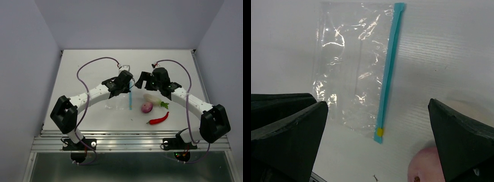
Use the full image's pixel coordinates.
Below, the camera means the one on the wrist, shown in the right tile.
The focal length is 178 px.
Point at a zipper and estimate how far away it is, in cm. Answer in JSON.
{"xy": [387, 66], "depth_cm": 28.4}
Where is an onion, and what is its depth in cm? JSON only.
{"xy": [423, 176], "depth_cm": 20.6}
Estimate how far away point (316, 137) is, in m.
0.124
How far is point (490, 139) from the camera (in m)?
0.067
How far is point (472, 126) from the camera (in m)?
0.087
